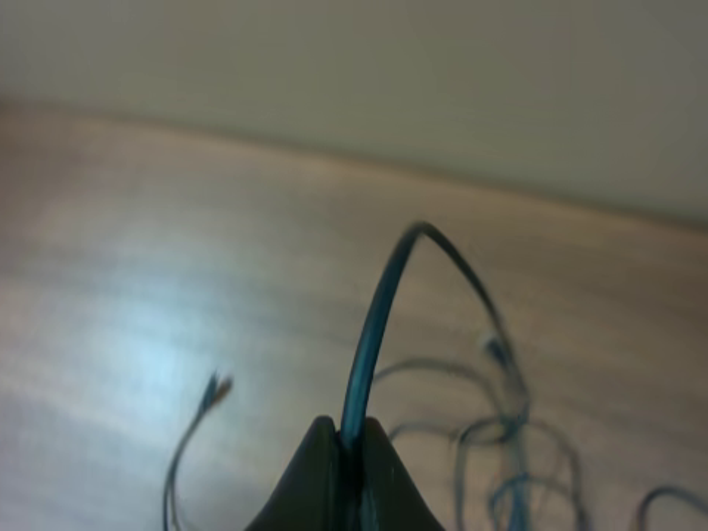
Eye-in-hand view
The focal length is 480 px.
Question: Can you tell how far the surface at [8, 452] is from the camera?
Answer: 0.476 m

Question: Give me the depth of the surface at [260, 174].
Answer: 0.610 m

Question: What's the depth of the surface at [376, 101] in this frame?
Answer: 0.517 m

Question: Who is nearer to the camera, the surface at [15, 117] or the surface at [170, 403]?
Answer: the surface at [170, 403]

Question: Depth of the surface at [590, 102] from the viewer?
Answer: 0.438 m

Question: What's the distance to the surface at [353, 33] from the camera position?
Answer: 0.450 m

